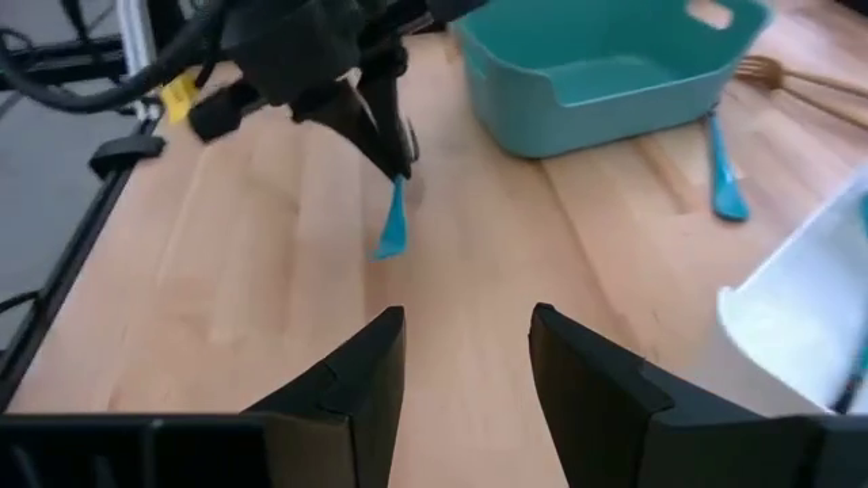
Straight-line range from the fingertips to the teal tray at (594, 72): 37.9 cm.
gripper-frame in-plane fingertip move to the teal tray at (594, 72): Right by 14.1 cm, up by 6.5 cm.
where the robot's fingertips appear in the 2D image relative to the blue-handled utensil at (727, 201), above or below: Below.
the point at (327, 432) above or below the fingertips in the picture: Below.
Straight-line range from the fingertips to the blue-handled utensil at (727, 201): 26.1 cm.
